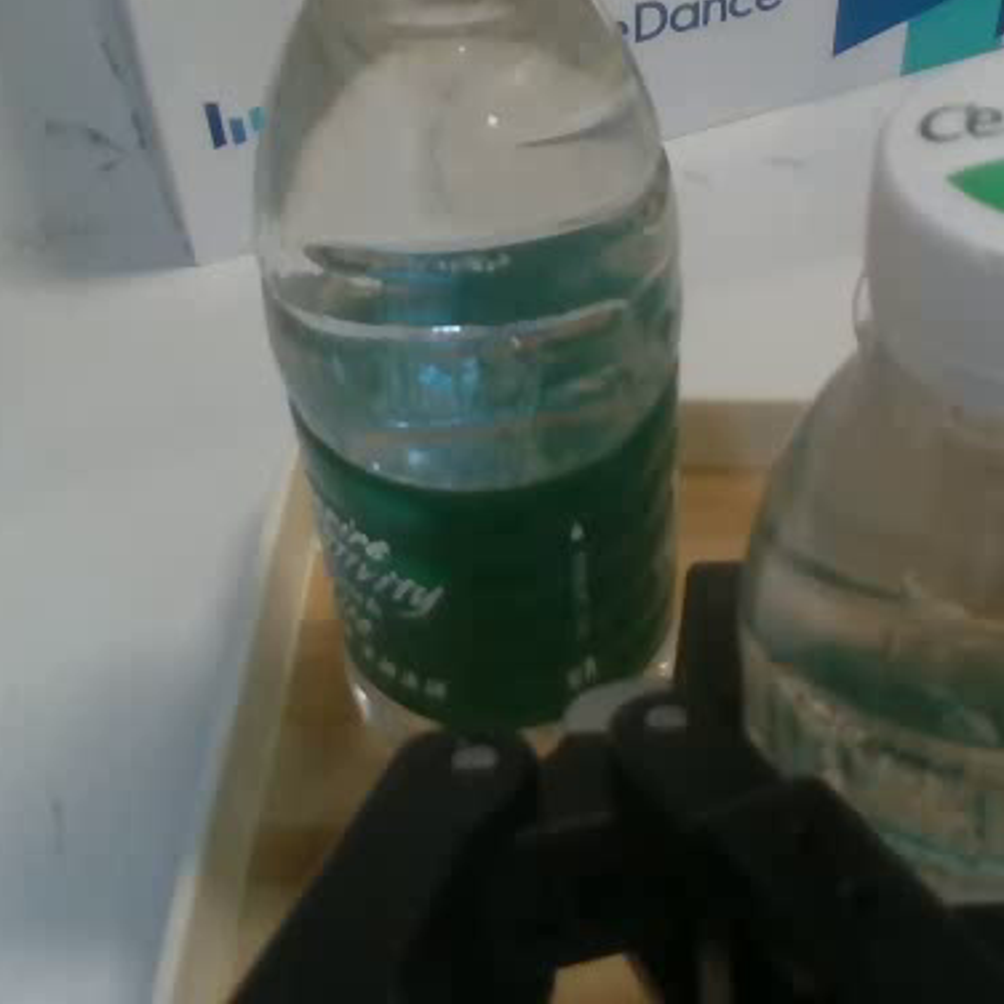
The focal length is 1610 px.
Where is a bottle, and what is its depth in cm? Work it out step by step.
Location: (465, 214)
Edges: (256, 233), (673, 215)
Apparent size = √((673 − 256)² + (233 − 215)²) = 417 px
True size ≈ 5.6 cm
Distance = focal length × true size ÷ apparent size = 1610 × 5.6 ÷ 417 = 21.6 cm
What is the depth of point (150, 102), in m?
0.369
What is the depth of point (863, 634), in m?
0.153
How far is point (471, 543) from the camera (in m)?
0.236
